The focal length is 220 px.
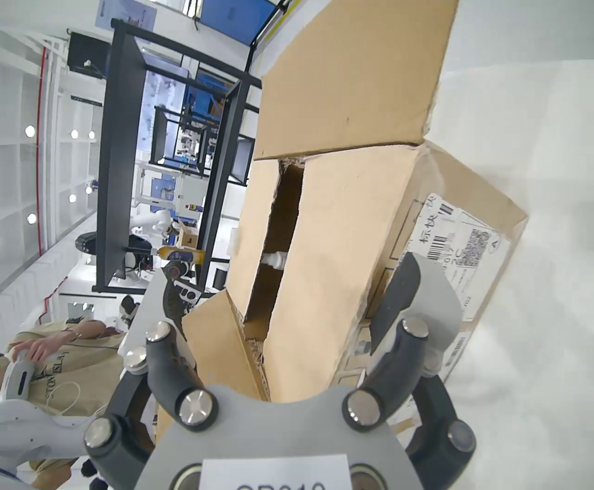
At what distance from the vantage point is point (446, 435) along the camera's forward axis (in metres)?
0.060

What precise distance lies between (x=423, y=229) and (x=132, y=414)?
155 millimetres

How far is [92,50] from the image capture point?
276.7 centimetres

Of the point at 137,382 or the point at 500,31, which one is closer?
the point at 137,382

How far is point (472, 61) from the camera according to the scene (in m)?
0.222

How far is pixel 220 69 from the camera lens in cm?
62.1

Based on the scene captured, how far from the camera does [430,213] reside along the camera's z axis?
0.422 feet

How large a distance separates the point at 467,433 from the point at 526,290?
0.186 m

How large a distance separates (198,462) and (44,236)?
6.608 metres

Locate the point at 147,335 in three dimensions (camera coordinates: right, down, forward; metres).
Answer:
(-0.050, 0.031, 0.076)

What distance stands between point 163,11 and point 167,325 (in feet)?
14.931

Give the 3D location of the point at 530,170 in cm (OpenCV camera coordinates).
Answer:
(20.4, -6.5, 17.9)

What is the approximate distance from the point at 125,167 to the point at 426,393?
1016 millimetres

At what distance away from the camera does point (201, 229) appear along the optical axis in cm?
106.7

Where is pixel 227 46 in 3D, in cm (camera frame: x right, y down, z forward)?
(-99.8, -299.7, 320.1)

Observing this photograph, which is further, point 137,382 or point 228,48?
point 228,48

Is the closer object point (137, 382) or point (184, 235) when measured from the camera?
point (137, 382)

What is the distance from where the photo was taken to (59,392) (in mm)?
693

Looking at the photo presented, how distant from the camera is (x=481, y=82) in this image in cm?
21.6

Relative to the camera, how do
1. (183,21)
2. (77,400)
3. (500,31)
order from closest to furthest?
(500,31) < (77,400) < (183,21)

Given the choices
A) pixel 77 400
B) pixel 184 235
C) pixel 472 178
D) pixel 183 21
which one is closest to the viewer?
pixel 472 178

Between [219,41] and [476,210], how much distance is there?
4.422 m

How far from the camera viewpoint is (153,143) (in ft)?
4.571
